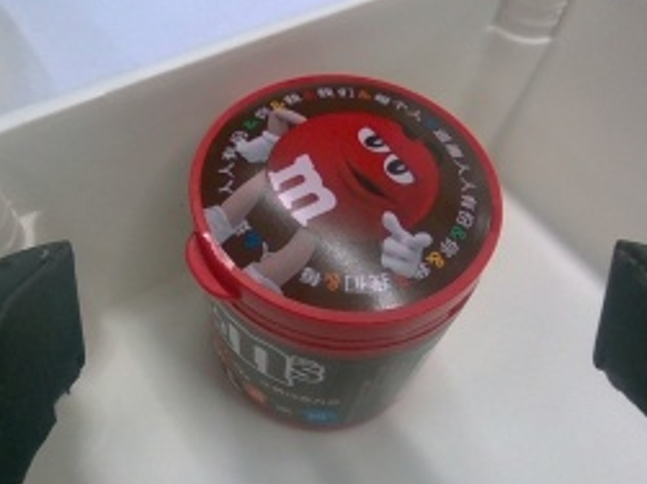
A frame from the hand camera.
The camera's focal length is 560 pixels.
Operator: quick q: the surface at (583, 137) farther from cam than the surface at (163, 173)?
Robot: Yes.
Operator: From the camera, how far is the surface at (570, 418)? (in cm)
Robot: 17.0 cm.
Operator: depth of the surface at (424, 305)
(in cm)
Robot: 10.2 cm.
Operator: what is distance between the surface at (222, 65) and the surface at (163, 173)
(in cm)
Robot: 3.2 cm.
